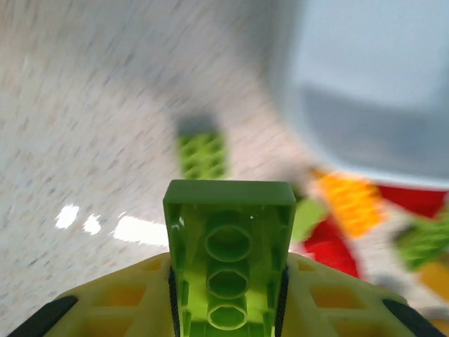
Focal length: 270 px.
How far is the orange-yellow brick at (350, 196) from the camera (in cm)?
20.2
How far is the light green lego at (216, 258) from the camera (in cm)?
7.4
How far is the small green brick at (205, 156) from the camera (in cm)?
16.8
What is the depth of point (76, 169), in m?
0.179
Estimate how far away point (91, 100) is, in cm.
17.0
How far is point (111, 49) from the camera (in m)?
0.165
